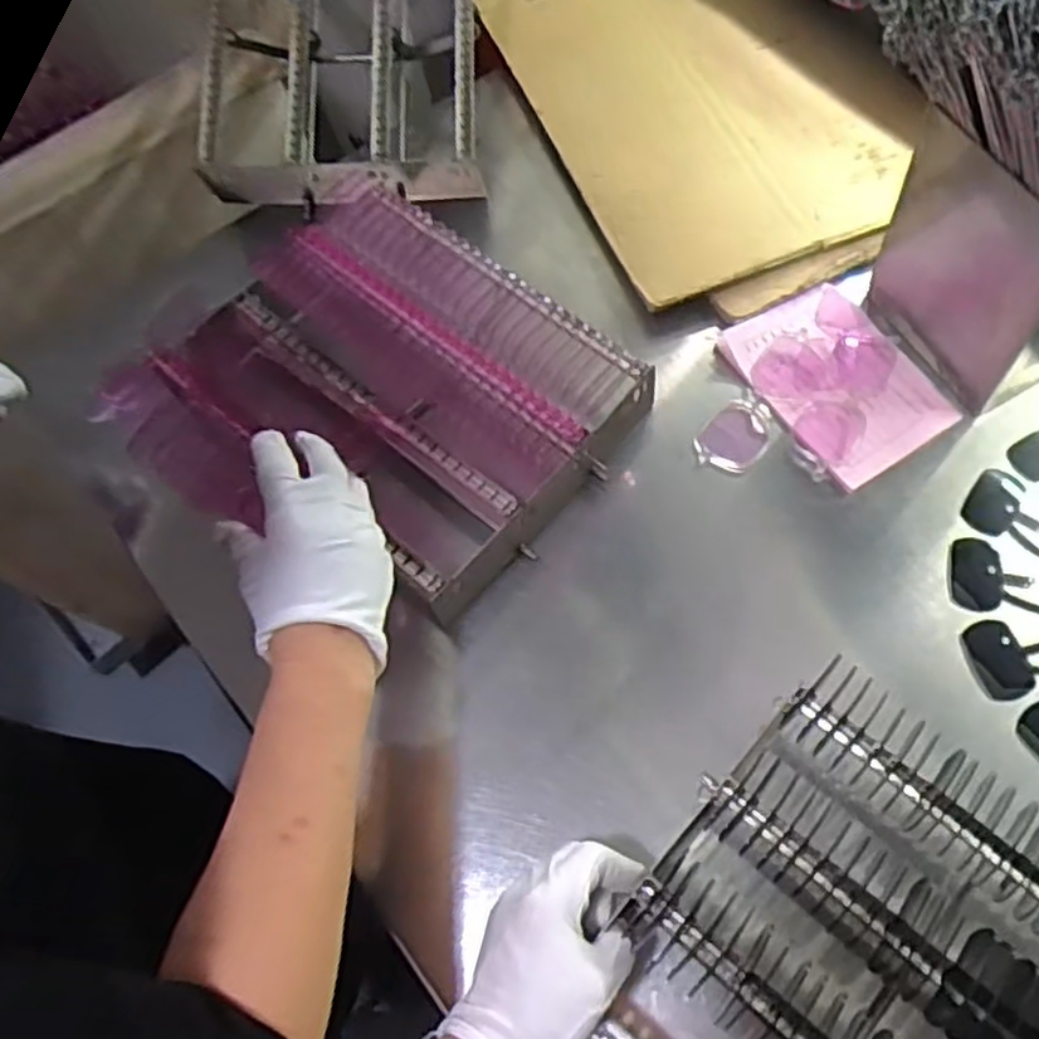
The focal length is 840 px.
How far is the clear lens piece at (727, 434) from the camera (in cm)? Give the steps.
Opposite edges: (765, 405), (707, 466)
Actual span ~ 6.8 cm
Apparent span = sqrt((765 - 707)**2 + (466 - 405)**2) = 84 px
Distance from the camera = focal length * actual span / apparent span = 840 * 6.8 / 84 = 68.0 cm
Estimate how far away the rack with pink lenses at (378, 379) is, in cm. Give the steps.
Opposite edges: (104, 417), (652, 368)
Actual span ~ 43.1 cm
Apparent span = sqrt((652 - 104)**2 + (417 - 368)**2) = 550 px
Distance from the camera = focal length * actual span / apparent span = 840 * 43.1 / 550 = 65.8 cm
